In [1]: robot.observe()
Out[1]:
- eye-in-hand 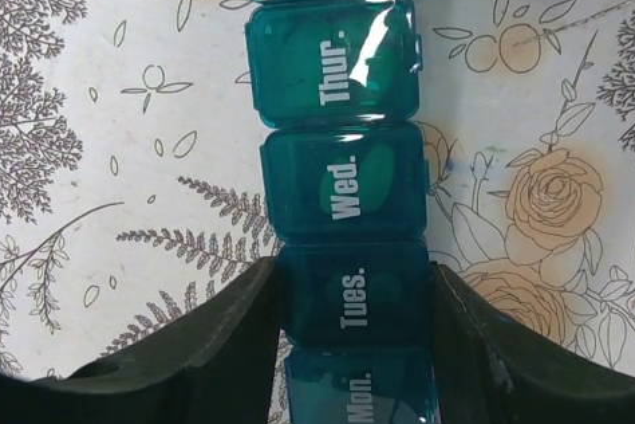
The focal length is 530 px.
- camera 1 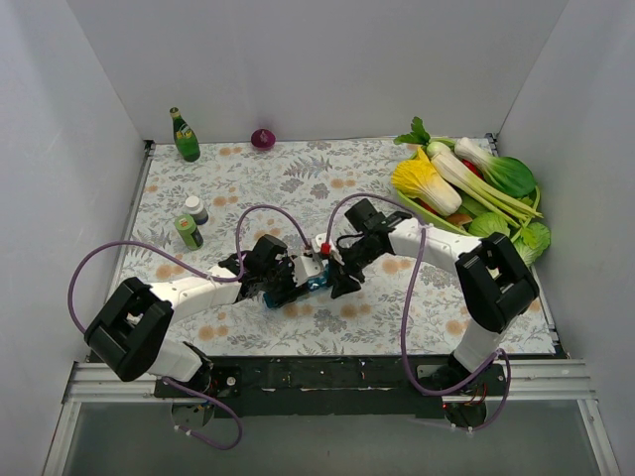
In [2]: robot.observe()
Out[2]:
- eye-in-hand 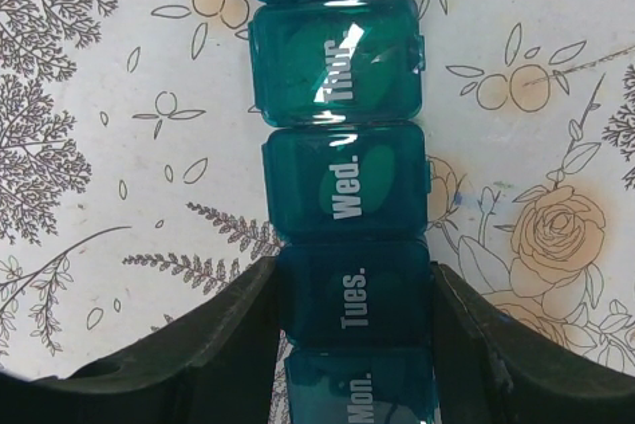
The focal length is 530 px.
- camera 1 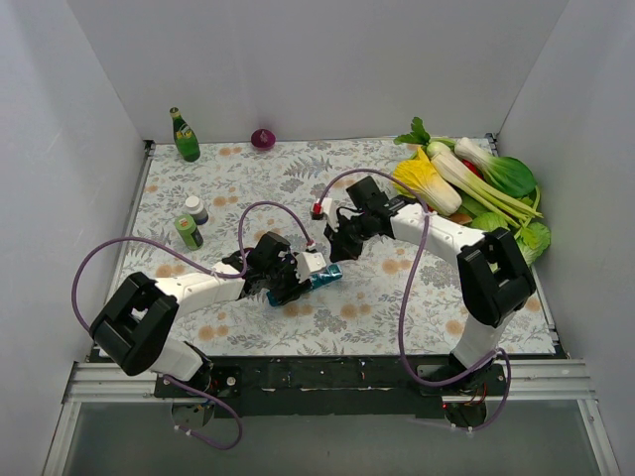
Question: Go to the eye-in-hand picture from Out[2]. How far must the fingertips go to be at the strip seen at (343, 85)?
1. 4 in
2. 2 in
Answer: 2.

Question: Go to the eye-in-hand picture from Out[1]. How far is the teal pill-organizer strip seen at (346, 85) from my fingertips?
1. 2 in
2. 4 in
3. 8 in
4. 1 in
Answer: 1.

